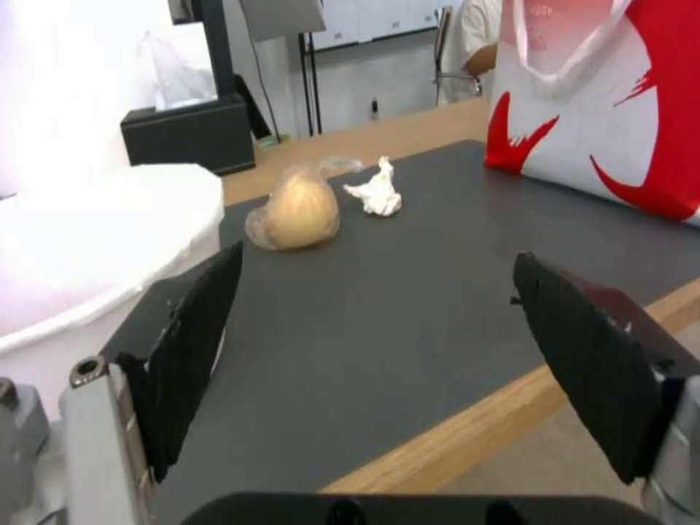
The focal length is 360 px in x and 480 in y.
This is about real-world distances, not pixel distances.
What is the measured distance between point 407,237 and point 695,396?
0.33 meters

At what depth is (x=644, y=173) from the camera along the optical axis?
1.149 feet

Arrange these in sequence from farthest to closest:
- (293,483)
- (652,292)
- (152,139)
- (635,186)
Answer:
1. (152,139)
2. (635,186)
3. (652,292)
4. (293,483)

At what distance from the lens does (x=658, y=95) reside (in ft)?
1.04

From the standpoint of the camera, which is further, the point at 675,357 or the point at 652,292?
the point at 652,292

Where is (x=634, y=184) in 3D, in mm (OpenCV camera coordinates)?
(297, -62, 363)

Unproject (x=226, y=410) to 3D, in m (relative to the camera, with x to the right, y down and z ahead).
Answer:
(-0.082, 0.074, 0.237)

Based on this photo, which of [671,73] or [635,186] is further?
[635,186]

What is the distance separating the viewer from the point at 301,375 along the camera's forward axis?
0.835ft

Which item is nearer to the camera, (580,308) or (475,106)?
(580,308)

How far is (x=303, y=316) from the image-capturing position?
30.5 cm

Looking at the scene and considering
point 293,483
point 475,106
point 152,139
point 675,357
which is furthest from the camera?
point 475,106

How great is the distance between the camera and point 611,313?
83 millimetres

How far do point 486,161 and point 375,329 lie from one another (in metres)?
0.35

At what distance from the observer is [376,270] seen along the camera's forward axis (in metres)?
0.35

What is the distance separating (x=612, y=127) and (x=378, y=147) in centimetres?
38.8

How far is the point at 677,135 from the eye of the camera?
0.32 metres

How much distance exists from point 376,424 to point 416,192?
31.4cm

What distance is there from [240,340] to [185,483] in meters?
0.10

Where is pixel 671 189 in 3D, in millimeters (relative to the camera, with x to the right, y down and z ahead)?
(313, -54, 338)

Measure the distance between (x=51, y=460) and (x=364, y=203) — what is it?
399mm

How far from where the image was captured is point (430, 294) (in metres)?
0.31

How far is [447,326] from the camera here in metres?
0.28
